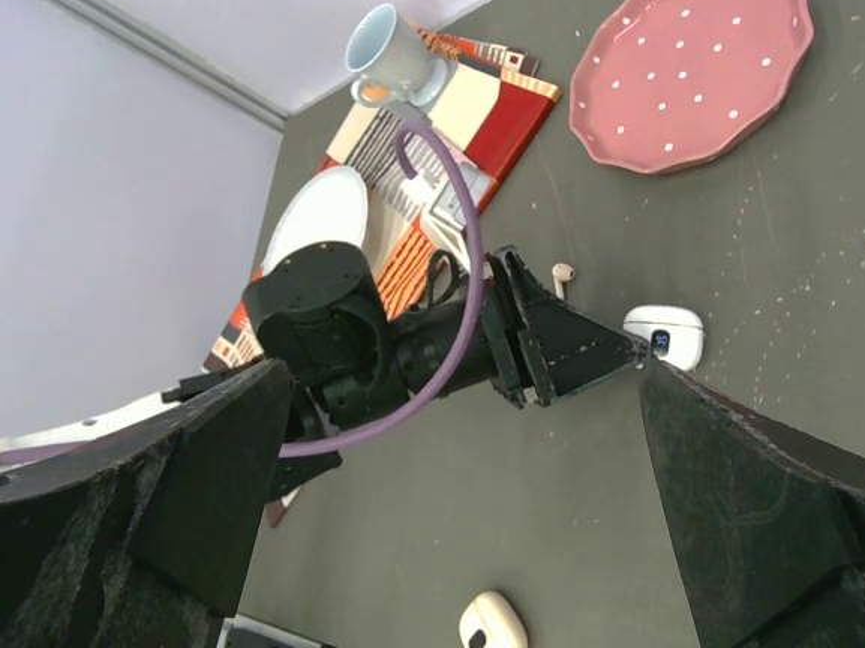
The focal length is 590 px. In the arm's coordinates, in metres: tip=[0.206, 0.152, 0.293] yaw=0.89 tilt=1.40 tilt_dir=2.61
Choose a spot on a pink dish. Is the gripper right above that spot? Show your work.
Pink dish: pixel (687, 69)
Where the gripper would land: (778, 498)
Gap right in the picture ≈ 0.007 m, ignoring height (the point only appears left of the landing spot because of the viewpoint)
Gap up in the picture ≈ 0.326 m
Picture right, in the arm's axes = (cos(yaw), sin(yaw)) = (cos(0.89), sin(0.89)) = (0.629, 0.777)
Picture up, in the arm's axes = (-sin(yaw), cos(yaw)) = (-0.777, 0.629)
Move = gap right × picture right + gap up × picture up = 0.007 × (0.629, 0.777) + 0.326 × (-0.777, 0.629) = (-0.249, 0.210) m
New position = tip + move = (0.206, 0.152) + (-0.249, 0.210) = (-0.043, 0.362) m
Distance to move = √((-0.249)² + 0.210²) = 0.326 m
Lined up (within 0.02 m)? 0.326 ≥ 0.02, so no
